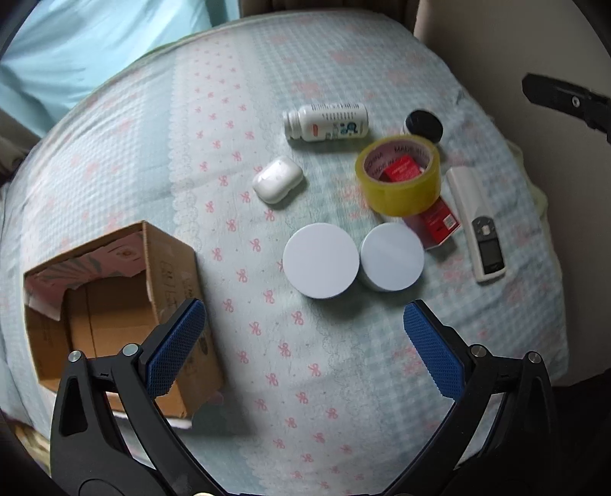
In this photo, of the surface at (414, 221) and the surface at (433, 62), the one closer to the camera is the surface at (414, 221).
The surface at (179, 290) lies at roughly 19.7 cm from the camera.
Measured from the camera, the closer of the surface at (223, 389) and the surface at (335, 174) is the surface at (223, 389).
